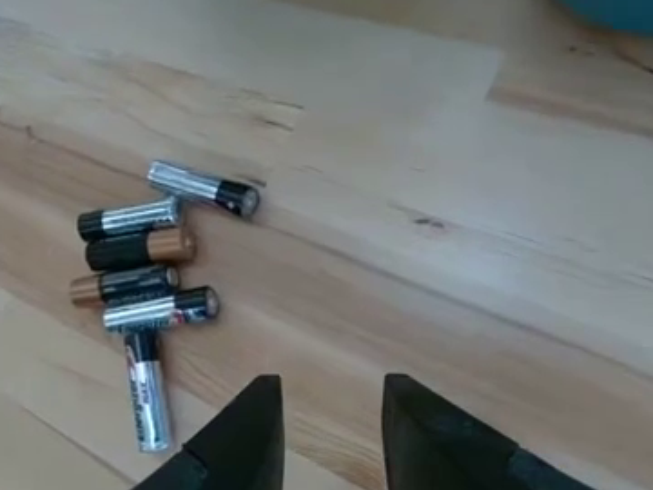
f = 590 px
Question: Measured directly from the gripper's fingertips, is the black-and-copper battery located at (165, 245) at most 21 centimetres away?
1) No
2) Yes
Answer: 2)

Question: Should the robot move its gripper left or right to line up with the black-and-silver battery located at (178, 180)?
1) right
2) left
Answer: 2)

Question: Which vertical direction in image space increases the gripper's clearance from the black-and-silver battery located at (178, 180)?
1) down
2) up
Answer: 1)

Question: Is it true that advancing the gripper 30 centimetres would make its fingertips overshoot the black-and-silver battery located at (178, 180)?
1) No
2) Yes
Answer: 2)

